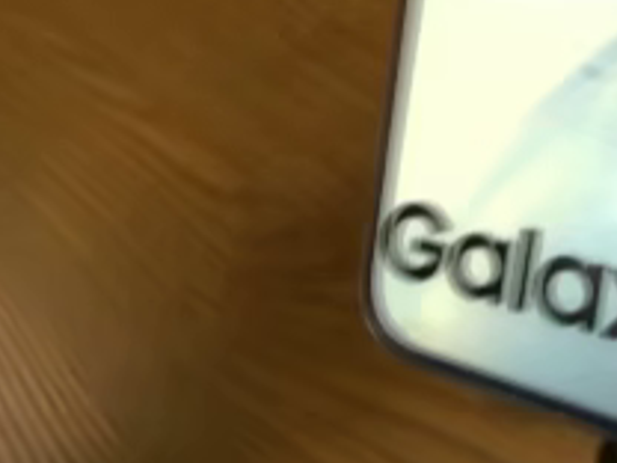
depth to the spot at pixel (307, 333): 40.5 cm
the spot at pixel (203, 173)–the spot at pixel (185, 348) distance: 9.0 cm
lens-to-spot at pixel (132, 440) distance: 43.1 cm
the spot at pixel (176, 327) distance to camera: 44.4 cm
